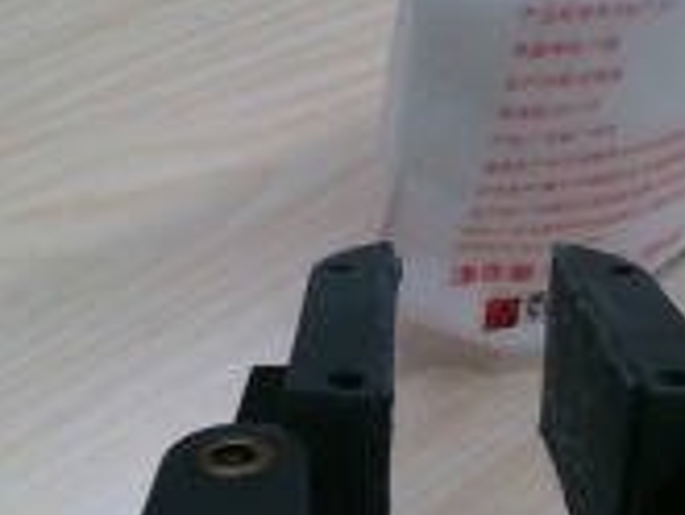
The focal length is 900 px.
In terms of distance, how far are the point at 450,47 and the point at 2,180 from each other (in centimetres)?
14.7

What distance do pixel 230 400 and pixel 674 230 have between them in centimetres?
10.3

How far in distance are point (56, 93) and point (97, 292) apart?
0.076m

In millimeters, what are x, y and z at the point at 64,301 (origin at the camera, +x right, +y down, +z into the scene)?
(-64, 11, 215)

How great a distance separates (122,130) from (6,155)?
31mm

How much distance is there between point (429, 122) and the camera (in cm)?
14.7

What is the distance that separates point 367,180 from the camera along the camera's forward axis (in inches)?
9.81

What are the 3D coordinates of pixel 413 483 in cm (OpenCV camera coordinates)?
(1.5, 4.8, 18.7)

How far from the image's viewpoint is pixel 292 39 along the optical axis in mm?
291

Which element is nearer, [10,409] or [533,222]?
[533,222]

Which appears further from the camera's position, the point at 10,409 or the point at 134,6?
the point at 134,6

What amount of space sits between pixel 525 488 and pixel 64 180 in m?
0.141

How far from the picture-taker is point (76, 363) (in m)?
0.203

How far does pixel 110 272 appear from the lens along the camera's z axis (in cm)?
22.1

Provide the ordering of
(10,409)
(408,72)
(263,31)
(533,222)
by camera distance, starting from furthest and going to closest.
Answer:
1. (263,31)
2. (10,409)
3. (533,222)
4. (408,72)

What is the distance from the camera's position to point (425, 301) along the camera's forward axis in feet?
0.604

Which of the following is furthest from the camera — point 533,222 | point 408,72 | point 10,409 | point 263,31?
point 263,31

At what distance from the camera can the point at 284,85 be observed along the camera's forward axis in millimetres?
274

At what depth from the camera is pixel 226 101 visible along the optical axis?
0.267 m

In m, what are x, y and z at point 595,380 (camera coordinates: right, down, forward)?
(0.026, 0.012, 0.089)

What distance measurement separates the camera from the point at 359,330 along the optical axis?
3.55 inches

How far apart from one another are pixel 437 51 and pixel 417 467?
92 millimetres

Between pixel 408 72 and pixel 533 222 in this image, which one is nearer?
pixel 408 72
